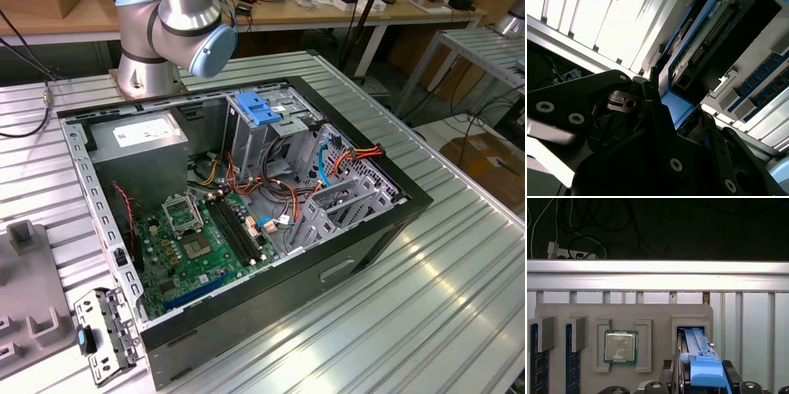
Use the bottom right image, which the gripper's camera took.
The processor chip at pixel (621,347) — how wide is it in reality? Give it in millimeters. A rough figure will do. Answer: Around 36 mm, I'd say.
